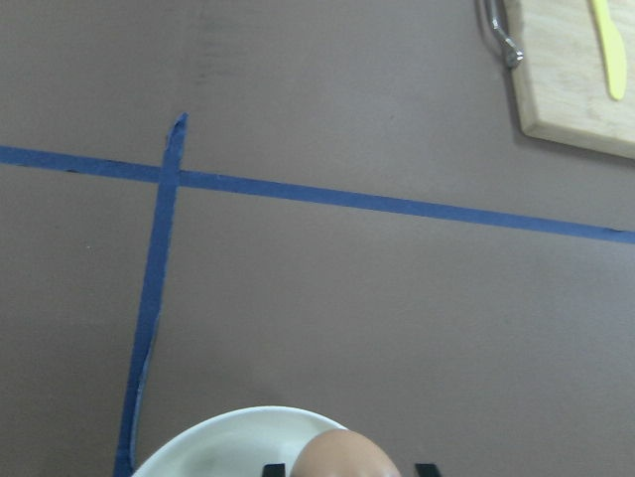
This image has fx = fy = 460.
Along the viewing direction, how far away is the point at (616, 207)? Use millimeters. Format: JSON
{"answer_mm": 332}
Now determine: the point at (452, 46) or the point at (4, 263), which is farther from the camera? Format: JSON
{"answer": "point at (452, 46)"}
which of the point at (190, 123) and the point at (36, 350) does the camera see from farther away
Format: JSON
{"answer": "point at (190, 123)"}
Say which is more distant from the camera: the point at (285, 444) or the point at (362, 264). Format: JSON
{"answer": "point at (362, 264)"}
